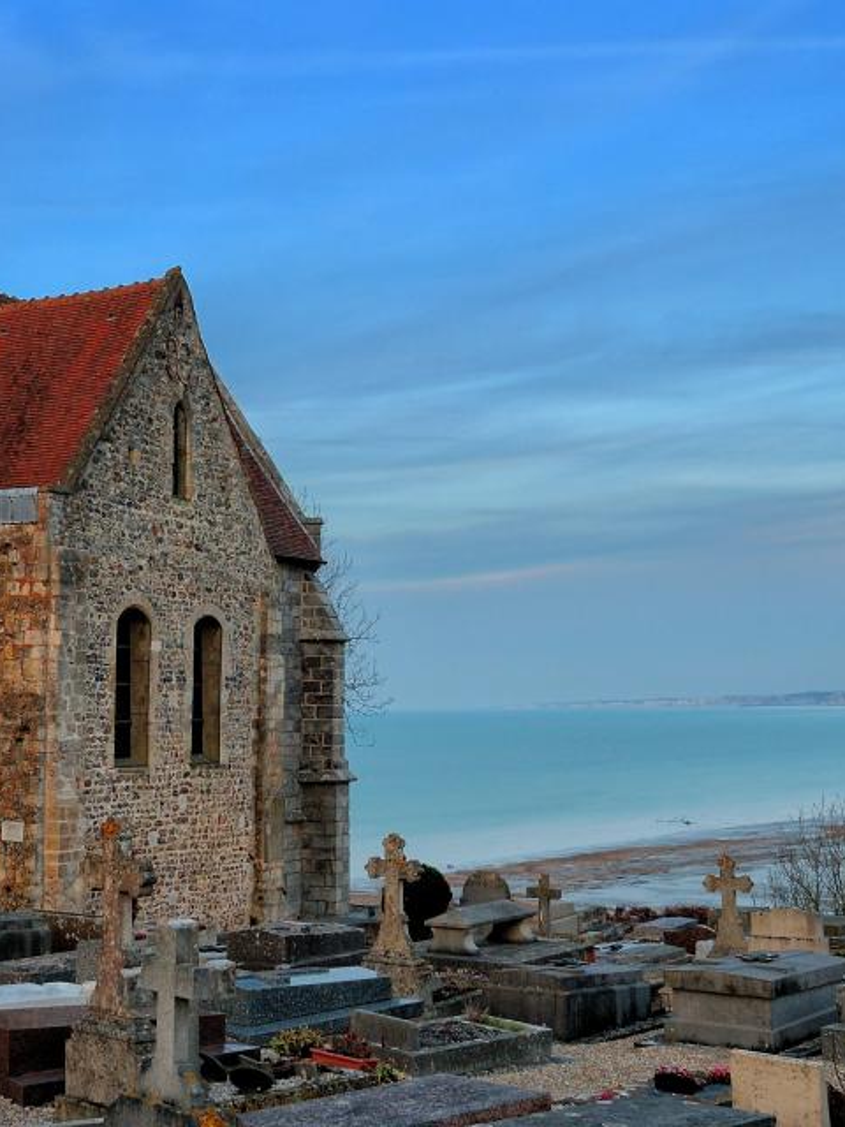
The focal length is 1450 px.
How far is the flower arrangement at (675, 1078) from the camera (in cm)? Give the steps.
Opposite edges: (652, 1078), (705, 1083)
Physical size ≈ 38.2 cm
Apparent size = √((705 - 652)² + (1083 - 1078)²) = 53 px
Distance from the camera = focal length · physical size / apparent size = 1450 · 38.2 / 53 = 1045.1 cm
